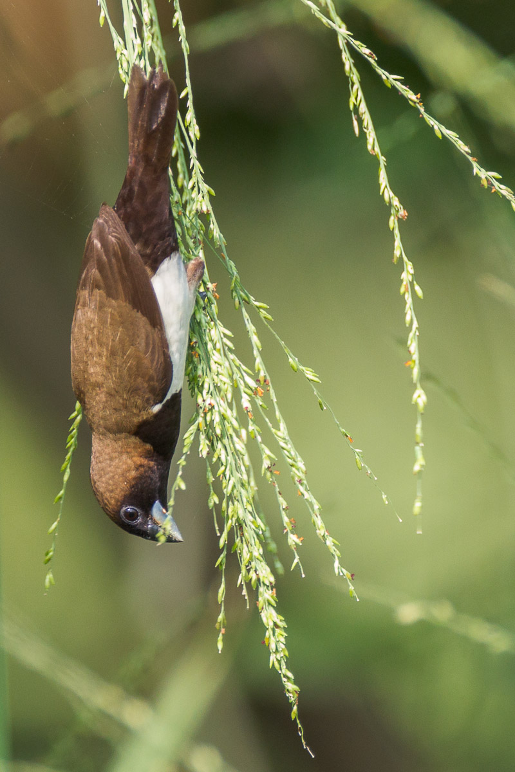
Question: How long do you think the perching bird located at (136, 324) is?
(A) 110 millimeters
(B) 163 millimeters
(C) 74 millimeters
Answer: A

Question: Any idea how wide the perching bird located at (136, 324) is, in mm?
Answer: 27 millimeters.

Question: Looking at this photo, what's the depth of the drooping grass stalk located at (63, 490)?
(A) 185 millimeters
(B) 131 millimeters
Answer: A

